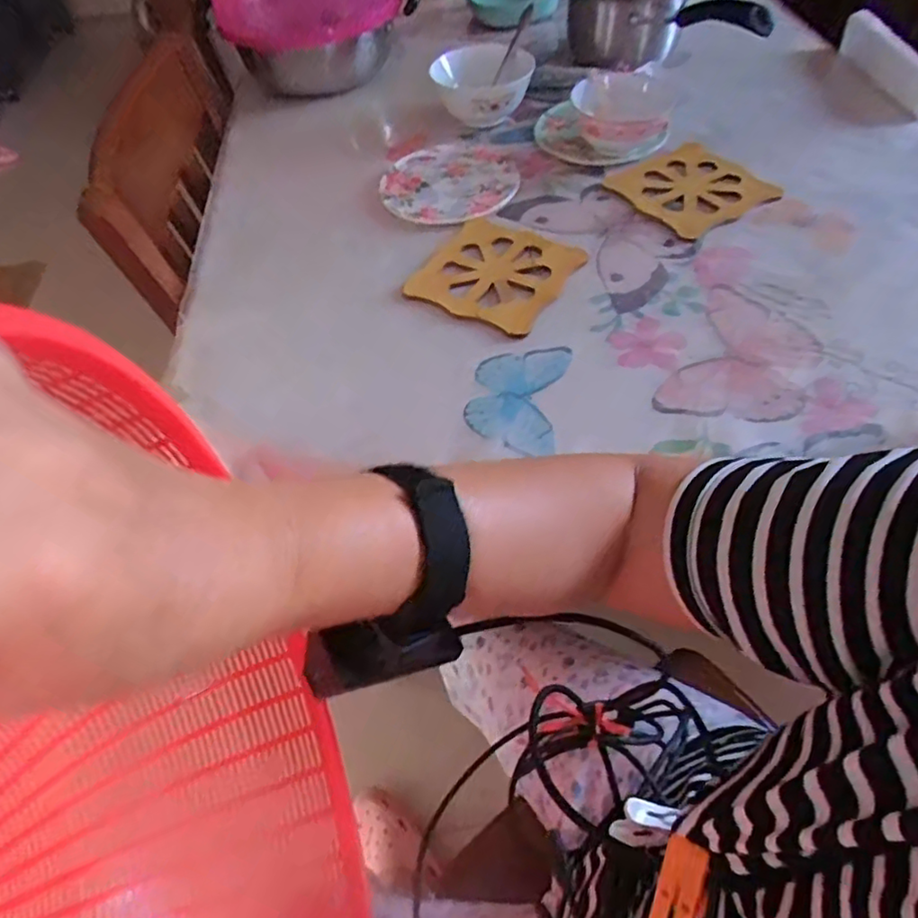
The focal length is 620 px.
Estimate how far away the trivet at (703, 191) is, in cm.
68.1
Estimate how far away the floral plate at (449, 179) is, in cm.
70.9
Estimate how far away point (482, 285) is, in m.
0.611
